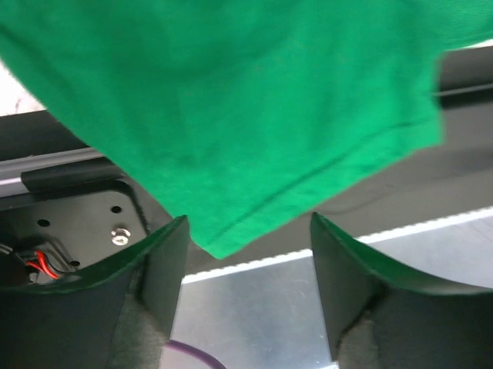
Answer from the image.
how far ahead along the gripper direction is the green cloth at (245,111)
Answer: 2.1 inches forward.
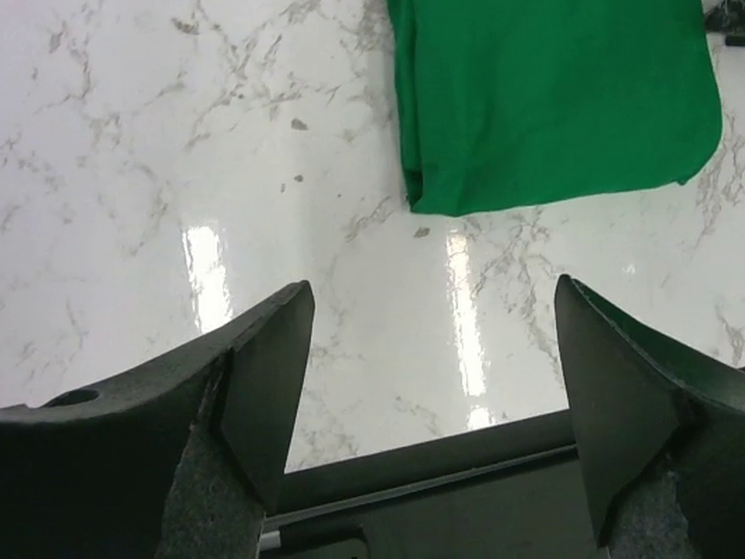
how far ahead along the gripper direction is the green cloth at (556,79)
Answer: 8.9 inches forward.
